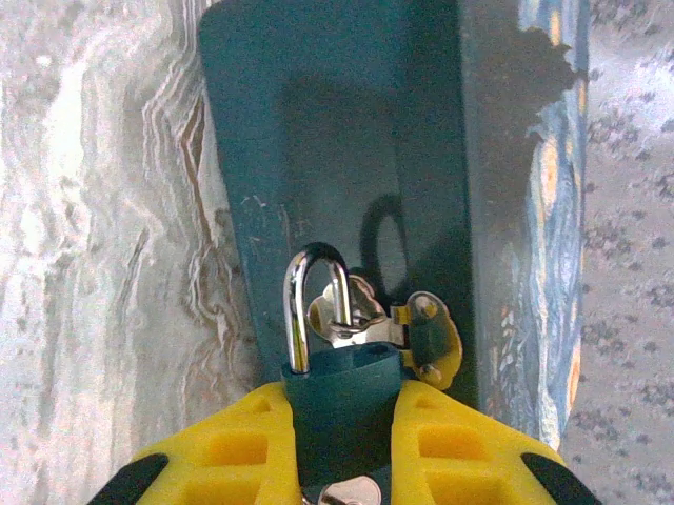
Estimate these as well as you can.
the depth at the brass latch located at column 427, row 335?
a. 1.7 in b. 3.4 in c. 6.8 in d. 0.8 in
b
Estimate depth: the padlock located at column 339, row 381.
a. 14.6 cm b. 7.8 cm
b
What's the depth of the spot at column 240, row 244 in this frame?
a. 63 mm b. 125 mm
b
